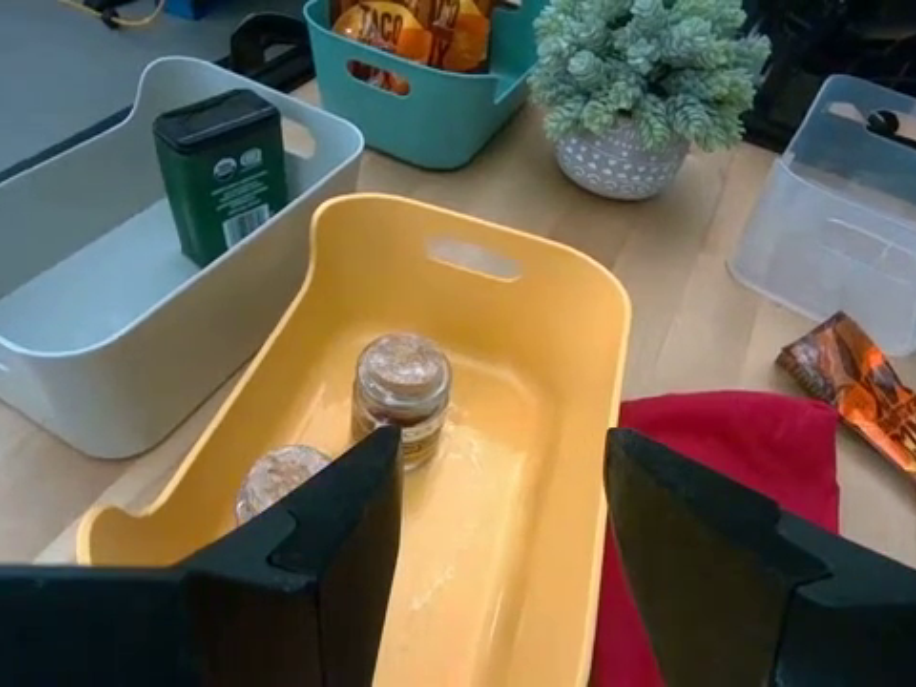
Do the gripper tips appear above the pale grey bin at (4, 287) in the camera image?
no
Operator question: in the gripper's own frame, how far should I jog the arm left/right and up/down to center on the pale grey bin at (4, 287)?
22.8 cm to the left, 2.1 cm down
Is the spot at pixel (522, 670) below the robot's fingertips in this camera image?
yes
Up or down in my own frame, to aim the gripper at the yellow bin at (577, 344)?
down
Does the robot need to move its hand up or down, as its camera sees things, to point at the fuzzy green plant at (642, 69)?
up
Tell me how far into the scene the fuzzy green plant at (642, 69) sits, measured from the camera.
36.4 cm
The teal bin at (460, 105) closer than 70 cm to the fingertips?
yes
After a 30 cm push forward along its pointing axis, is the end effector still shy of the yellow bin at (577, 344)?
no
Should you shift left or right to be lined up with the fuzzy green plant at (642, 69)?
right
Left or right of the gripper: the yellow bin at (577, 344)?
right
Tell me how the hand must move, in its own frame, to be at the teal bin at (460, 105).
0.9 cm to the right, 6.8 cm up, 33.1 cm forward
